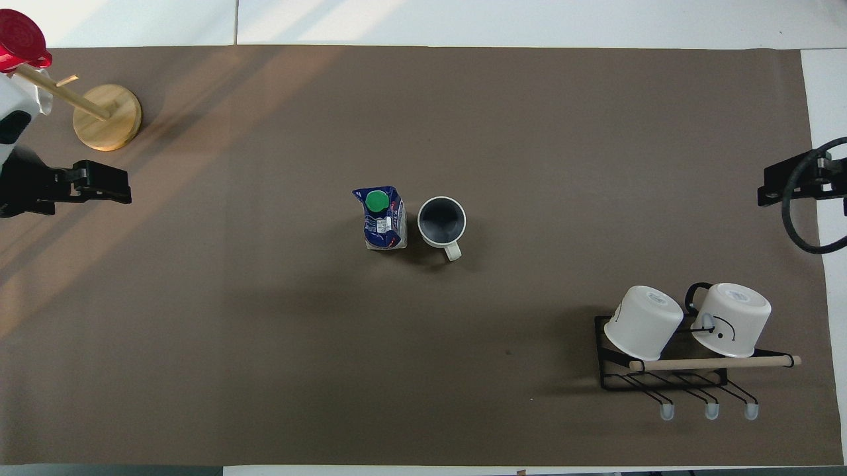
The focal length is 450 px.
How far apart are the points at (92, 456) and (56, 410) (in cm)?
10.7
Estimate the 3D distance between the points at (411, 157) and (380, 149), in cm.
6.1
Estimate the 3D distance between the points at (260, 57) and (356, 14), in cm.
21.1
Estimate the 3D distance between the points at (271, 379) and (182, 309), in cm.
21.0
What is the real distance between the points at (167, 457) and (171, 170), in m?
0.527
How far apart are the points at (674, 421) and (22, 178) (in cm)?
98.2
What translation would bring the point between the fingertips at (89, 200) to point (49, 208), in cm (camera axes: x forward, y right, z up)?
-0.7, -4.2, -1.0
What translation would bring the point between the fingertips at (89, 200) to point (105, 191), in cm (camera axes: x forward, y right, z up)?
-7.0, 6.8, 0.4
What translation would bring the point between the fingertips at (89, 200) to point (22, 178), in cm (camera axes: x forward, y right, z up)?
-13.8, 4.1, 0.8
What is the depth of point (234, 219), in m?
0.853
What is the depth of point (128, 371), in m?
0.827
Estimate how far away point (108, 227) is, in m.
0.856
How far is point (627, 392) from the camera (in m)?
0.821
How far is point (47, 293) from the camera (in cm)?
84.7
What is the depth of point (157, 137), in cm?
88.0
